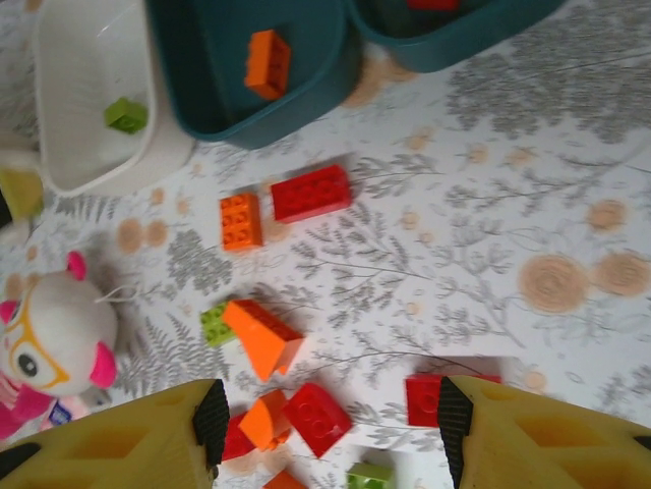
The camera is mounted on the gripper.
If a zoomed-in crop is centered on the green stub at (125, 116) and I want it on the green brick at (367, 473) instead, which way do I slide the crop, left or right?
Right
If the wrist rolled 180 degrees so the camera is upside down, would the orange brick at (240, 209) show up to the right or left of the green stub?
Left
In the camera view, which side of the orange brick at (240, 209), right or left, faces away from the gripper?
Left
